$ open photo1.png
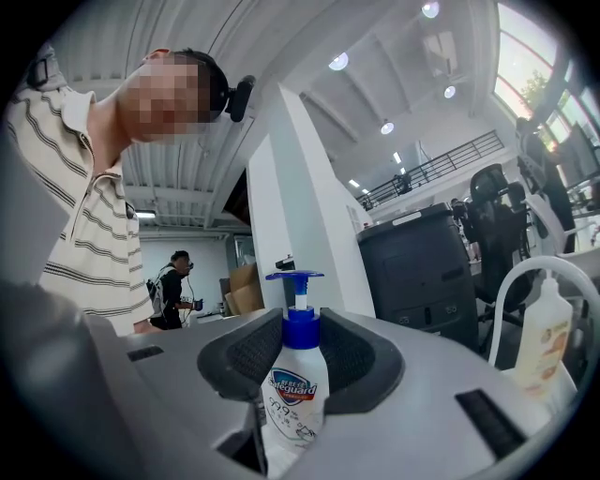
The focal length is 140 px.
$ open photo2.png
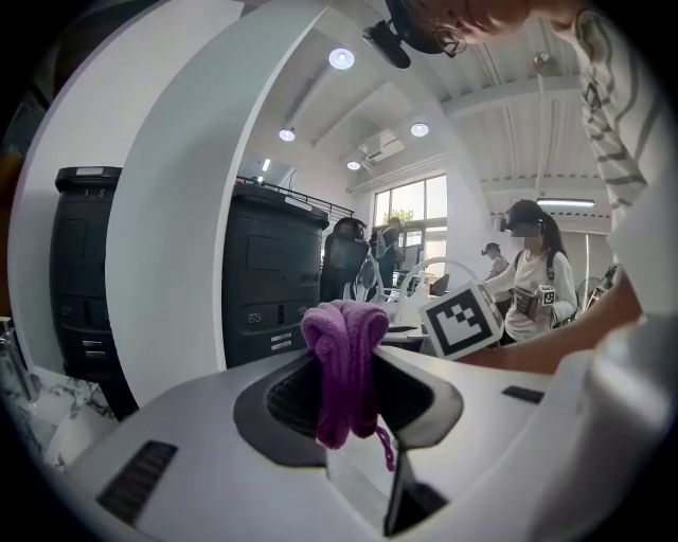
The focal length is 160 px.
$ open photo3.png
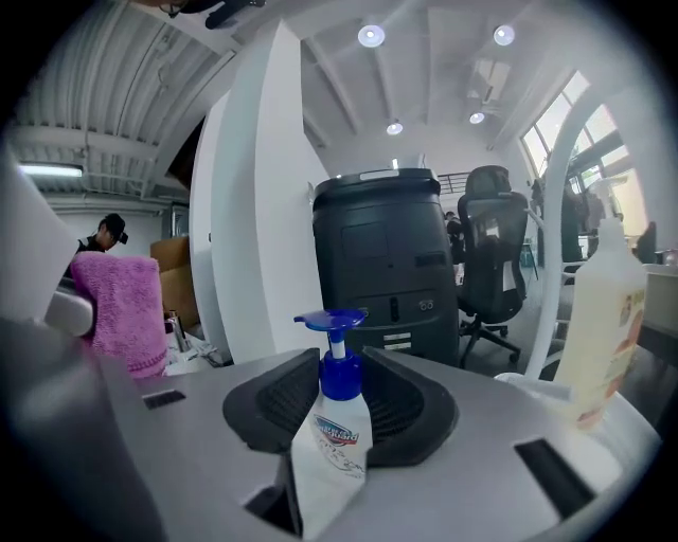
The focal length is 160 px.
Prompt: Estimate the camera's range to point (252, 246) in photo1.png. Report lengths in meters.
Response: around 2.26 m

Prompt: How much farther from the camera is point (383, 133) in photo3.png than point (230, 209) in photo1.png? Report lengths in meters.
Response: 1.39 m

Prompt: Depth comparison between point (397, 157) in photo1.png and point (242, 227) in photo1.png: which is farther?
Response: point (397, 157) in photo1.png

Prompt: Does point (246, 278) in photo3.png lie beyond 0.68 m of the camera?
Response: no

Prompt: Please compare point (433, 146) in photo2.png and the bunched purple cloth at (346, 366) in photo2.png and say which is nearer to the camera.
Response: the bunched purple cloth at (346, 366) in photo2.png

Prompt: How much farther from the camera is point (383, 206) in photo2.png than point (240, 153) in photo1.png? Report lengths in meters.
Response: 4.56 m

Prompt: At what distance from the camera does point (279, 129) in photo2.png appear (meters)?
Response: around 4.11 m

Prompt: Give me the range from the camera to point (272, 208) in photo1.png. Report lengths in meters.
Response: around 1.59 m

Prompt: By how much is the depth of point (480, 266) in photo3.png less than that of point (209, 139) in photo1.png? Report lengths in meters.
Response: 0.62 m

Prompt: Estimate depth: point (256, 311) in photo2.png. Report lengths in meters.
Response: around 0.55 m

